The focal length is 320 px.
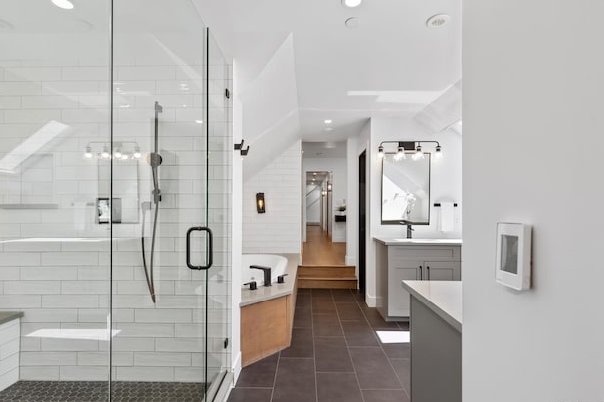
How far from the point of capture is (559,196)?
508 mm

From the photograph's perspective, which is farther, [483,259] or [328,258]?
[328,258]

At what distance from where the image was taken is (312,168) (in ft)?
30.4

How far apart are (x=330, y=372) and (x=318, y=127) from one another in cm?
337

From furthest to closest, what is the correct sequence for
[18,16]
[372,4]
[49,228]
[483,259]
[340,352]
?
[340,352], [372,4], [49,228], [18,16], [483,259]

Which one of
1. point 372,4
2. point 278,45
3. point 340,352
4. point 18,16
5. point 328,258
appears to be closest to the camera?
point 18,16

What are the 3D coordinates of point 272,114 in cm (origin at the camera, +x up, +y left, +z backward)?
(97, 34, -356)

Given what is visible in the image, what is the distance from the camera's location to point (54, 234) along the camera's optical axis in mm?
1355

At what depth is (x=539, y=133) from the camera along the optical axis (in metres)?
0.55

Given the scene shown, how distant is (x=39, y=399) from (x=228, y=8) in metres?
2.12

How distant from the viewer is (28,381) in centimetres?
124

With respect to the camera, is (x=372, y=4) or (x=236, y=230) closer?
(x=372, y=4)

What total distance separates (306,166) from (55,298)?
8172mm

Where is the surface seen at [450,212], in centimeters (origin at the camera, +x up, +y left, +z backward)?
(-15, -194, -416)

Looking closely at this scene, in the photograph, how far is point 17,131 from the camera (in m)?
1.12

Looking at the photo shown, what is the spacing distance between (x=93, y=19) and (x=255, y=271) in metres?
3.73

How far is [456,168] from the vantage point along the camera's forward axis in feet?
14.0

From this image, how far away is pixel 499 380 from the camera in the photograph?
672mm

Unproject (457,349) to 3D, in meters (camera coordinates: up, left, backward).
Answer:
(-0.52, -0.54, -1.11)

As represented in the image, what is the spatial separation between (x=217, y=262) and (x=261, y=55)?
5.06 ft

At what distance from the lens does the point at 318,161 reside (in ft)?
30.4

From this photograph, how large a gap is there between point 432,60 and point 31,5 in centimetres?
254

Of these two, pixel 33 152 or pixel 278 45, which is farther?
pixel 278 45
